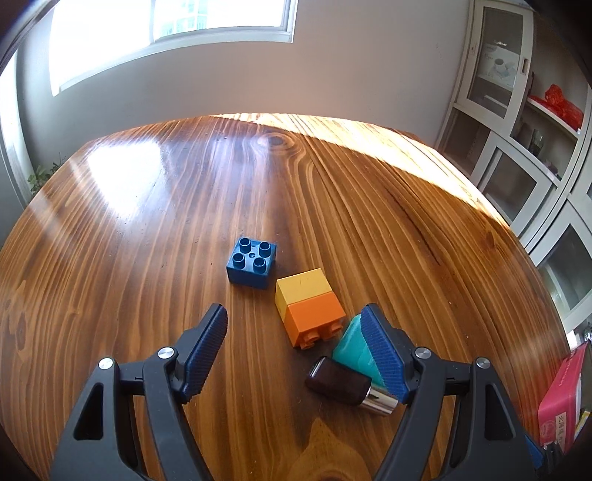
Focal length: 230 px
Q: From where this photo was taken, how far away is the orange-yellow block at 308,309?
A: 130 mm
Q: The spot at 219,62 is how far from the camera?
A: 705 mm
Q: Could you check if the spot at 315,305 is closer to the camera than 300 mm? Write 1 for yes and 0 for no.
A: 1
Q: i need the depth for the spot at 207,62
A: 692 mm
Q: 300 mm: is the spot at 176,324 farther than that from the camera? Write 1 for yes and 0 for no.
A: 0
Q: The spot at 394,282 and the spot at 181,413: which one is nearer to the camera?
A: the spot at 181,413
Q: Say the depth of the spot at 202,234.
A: 204 mm
